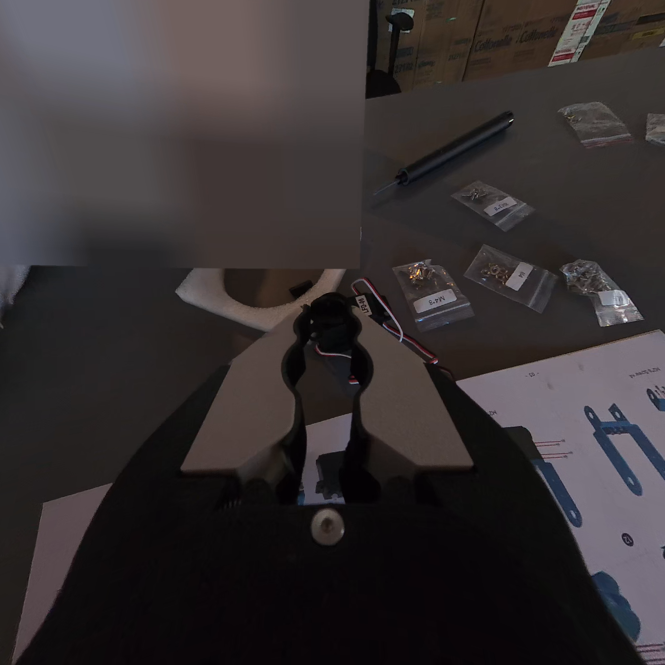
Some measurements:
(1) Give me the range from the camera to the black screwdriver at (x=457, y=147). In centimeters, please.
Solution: Approximately 28.7 centimeters.
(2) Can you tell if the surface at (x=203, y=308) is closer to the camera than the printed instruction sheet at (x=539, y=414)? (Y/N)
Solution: N.
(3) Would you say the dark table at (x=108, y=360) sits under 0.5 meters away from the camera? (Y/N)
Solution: Y.
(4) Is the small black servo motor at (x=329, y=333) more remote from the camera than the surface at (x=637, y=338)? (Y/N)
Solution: N.
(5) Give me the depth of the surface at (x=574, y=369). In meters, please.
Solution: Approximately 0.183 meters.
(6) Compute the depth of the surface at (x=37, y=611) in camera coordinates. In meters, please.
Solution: Approximately 0.146 meters.
